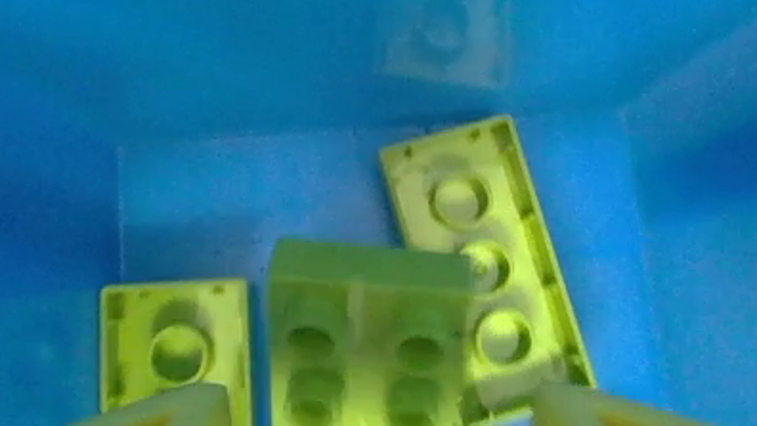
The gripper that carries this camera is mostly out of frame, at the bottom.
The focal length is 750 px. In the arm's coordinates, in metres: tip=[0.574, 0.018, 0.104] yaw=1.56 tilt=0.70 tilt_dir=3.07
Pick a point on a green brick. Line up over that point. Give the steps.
Green brick: at (364, 384)
Spot straight below the gripper: (370, 398)
Offset right in the picture: about -0.001 m
Offset up in the picture: about 0.003 m
Picture right, in the arm's axes = (cos(yaw), sin(yaw)) = (cos(1.56), sin(1.56)) = (0.011, 1.000)
Picture up, in the arm's axes = (-sin(yaw), cos(yaw)) = (-1.000, 0.011)
Move = offset right * picture right + offset up * picture up = -0.001 * (0.011, 1.000) + 0.003 * (-1.000, 0.011) = (-0.003, -0.001) m
Target = tip + move = (0.574, 0.018) + (-0.003, -0.001) = (0.571, 0.017) m
Length of the move = sqrt((-0.003)^2 + (-0.001)^2) = 0.003 m
Lined up before the move (within 0.02 m)? 0.003 < 0.02, so yes
